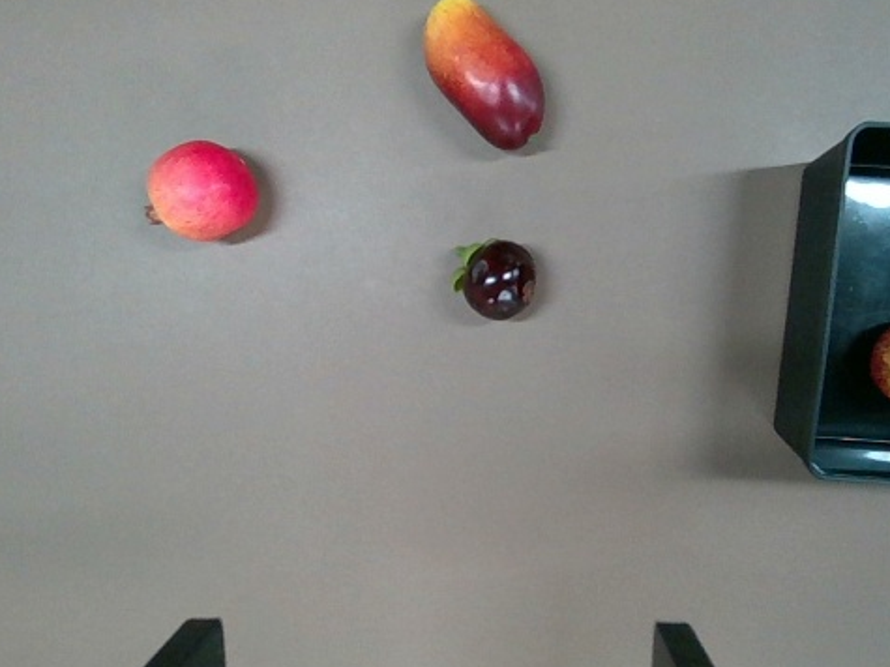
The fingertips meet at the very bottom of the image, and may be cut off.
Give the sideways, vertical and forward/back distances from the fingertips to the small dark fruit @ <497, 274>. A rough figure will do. Looks like 1 inch right, 4 inches up and 16 inches forward.
